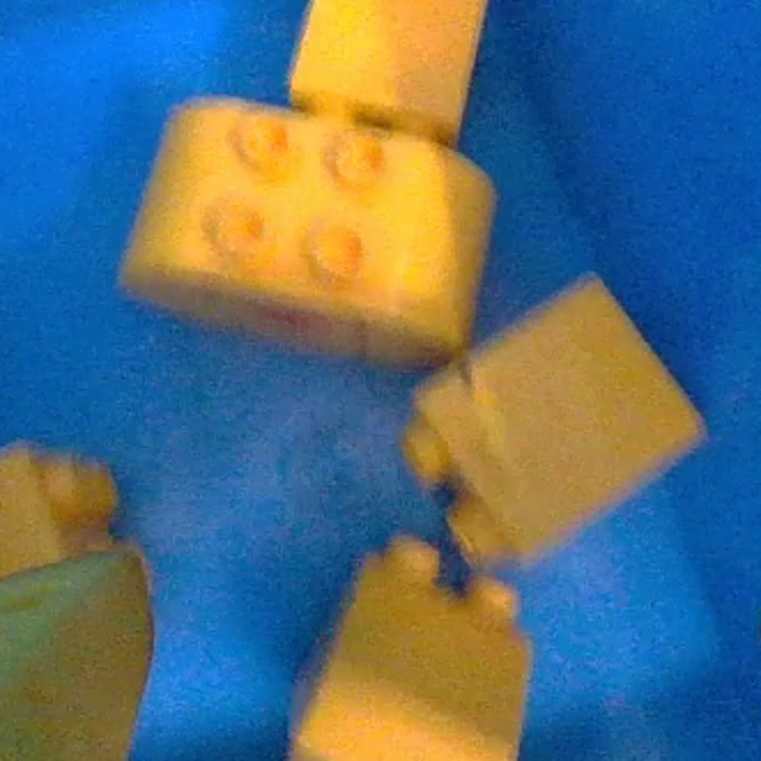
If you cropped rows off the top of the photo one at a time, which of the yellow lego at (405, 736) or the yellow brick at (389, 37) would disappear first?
The yellow brick.
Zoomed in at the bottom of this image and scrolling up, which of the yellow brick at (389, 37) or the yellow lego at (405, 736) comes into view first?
The yellow lego.
